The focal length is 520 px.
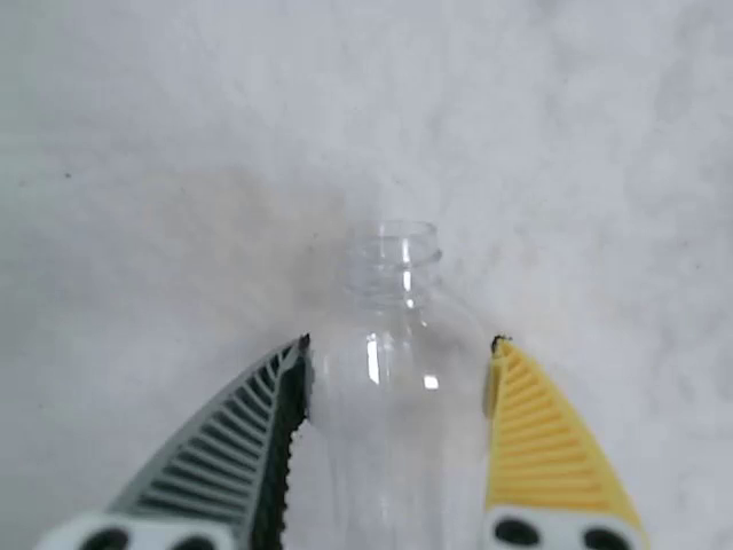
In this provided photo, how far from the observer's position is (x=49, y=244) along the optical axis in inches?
5.21

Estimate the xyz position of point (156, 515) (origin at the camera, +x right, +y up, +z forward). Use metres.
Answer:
(-0.030, -0.034, 0.074)

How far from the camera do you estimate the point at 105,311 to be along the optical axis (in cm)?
13.7

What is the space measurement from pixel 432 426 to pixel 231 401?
2.46 inches

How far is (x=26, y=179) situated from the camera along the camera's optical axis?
12.8 centimetres

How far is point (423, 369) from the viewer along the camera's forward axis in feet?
0.446

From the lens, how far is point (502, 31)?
11.7 centimetres

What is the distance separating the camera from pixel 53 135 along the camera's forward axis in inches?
4.96

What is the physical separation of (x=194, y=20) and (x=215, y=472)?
0.098 m

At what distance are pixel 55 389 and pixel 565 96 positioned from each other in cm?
15.2

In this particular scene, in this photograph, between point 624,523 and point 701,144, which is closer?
point 624,523

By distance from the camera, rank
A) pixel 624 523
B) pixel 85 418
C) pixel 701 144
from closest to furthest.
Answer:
pixel 624 523, pixel 701 144, pixel 85 418

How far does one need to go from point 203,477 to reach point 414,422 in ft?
0.230

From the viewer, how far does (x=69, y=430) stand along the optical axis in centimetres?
14.5

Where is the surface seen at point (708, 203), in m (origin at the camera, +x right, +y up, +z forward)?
(0.083, 0.018, 0.126)

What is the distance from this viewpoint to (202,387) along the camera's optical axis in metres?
0.142

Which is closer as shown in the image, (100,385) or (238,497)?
(238,497)

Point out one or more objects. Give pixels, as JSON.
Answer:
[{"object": "clear open-necked bottle", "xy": [389, 276]}]
